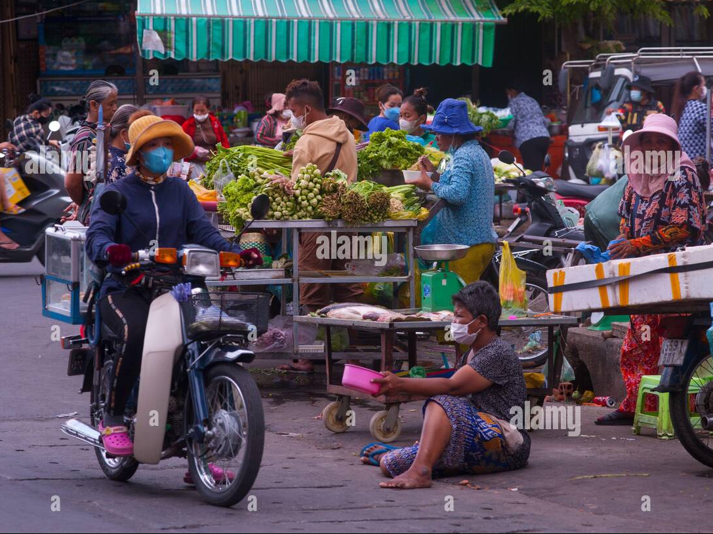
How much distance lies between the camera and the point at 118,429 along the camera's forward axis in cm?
564

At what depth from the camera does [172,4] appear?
1861 centimetres

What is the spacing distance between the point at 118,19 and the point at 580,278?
52.4ft

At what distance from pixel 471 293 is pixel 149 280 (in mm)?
1712

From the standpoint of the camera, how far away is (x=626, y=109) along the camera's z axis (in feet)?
50.2

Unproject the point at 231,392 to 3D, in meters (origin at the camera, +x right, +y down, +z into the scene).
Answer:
(-0.54, 0.55, 5.25)

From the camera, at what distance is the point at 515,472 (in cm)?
633

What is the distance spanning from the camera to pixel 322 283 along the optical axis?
863cm

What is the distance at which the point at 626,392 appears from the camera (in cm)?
834

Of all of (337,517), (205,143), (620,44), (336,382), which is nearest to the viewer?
(337,517)

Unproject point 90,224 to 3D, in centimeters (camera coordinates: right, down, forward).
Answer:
(-126, -20, 572)

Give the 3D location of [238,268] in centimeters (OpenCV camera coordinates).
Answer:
(-83, 1, 847)

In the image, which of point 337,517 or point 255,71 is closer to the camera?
point 337,517

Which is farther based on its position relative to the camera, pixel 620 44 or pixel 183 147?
pixel 620 44

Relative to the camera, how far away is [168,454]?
556 centimetres

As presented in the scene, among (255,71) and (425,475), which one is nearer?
(425,475)

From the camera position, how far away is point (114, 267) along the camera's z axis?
18.0 ft

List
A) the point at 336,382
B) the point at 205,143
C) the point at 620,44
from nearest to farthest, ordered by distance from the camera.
the point at 336,382 → the point at 205,143 → the point at 620,44

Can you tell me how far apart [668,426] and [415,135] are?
219 inches

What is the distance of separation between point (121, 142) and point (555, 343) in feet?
10.5

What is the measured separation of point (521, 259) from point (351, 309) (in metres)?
2.97

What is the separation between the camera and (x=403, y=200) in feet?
29.7

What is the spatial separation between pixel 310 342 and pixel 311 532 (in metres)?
3.69
